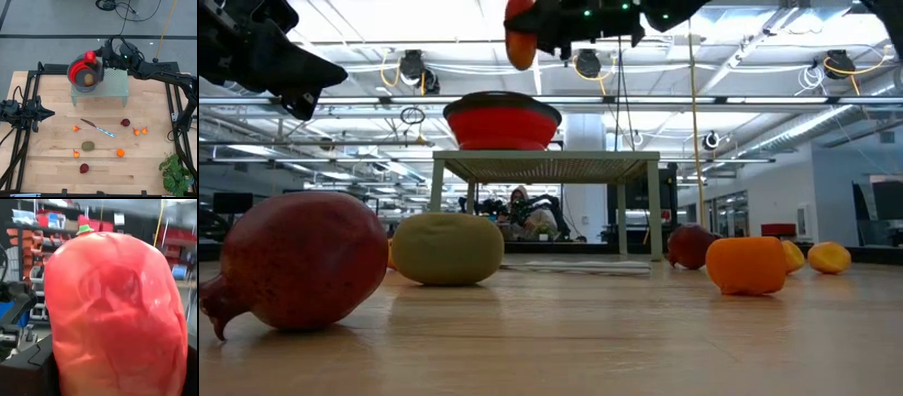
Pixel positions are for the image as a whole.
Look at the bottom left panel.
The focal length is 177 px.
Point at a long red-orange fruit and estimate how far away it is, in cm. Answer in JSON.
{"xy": [116, 308], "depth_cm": 6.5}
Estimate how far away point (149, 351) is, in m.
0.065
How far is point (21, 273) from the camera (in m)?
2.502
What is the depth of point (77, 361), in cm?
6.5
